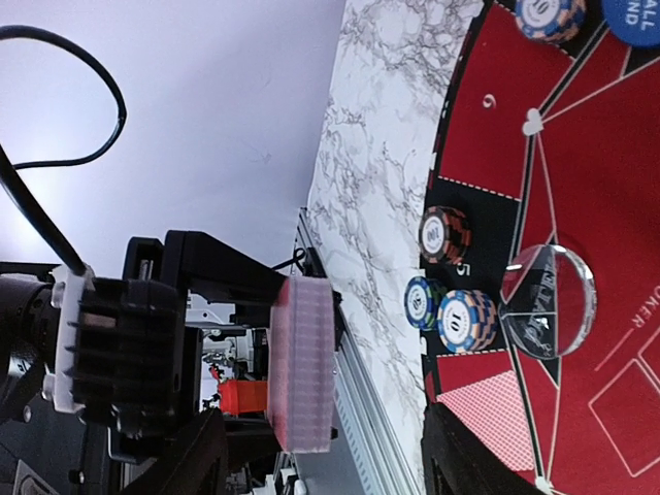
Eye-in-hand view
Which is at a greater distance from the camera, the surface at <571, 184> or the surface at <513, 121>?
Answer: surface at <513, 121>
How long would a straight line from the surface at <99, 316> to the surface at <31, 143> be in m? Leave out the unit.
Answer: 0.708
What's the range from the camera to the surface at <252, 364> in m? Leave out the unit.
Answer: 1.399
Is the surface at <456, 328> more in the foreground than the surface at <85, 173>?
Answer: yes
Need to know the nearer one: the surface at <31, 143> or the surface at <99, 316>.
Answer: surface at <99, 316>
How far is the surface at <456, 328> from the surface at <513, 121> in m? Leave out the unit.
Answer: 0.133
